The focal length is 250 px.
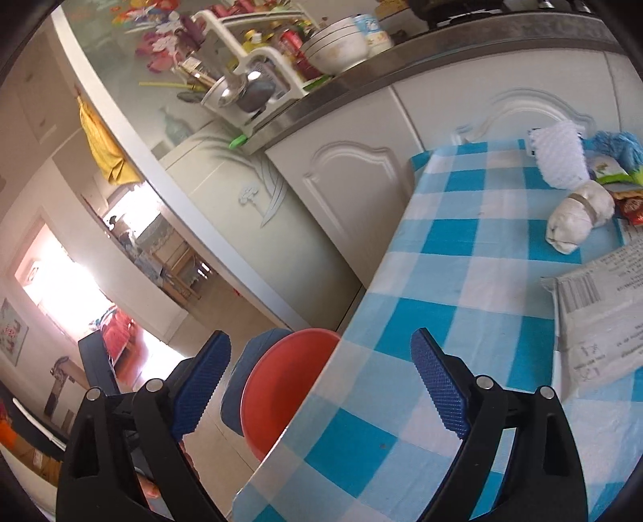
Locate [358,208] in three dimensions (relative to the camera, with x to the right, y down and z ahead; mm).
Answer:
(90, -148, 617)

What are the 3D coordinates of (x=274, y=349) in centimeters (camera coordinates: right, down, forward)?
(-8.2, 14.1, 39.4)

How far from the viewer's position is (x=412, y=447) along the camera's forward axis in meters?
0.12

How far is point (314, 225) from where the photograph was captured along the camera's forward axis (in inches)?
33.91

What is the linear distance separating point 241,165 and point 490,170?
646 millimetres

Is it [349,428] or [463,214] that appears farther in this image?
[463,214]

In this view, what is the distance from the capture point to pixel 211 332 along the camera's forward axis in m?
1.74

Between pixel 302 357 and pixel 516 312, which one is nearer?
pixel 516 312

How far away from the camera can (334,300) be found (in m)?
0.95

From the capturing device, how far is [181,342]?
6.422 feet

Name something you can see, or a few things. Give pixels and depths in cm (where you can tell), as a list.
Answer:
- checked tablecloth (462,281): 19.1 cm
- white wad (579,221)
- grey mailing bag (603,313)

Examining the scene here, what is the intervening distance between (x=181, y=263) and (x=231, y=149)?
2080 mm

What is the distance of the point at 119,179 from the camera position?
505 millimetres

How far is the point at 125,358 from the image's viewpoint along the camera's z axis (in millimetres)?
2728

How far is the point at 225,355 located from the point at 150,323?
8.692 feet

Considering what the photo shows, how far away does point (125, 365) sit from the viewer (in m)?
2.58

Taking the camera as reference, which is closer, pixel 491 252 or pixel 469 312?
pixel 469 312

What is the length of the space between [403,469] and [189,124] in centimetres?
82.3
